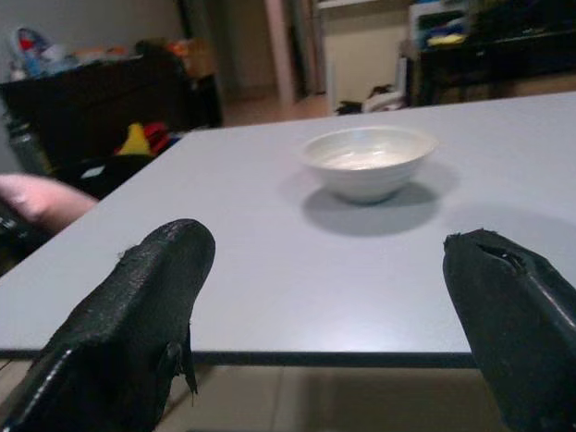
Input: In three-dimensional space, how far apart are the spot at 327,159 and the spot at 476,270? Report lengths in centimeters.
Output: 39.9
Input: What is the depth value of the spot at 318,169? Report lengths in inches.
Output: 15.4
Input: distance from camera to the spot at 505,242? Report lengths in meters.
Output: 0.080
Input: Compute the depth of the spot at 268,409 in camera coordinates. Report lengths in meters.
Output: 0.943
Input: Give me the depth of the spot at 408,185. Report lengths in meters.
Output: 0.470
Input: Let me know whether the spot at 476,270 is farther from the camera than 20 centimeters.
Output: Nope.
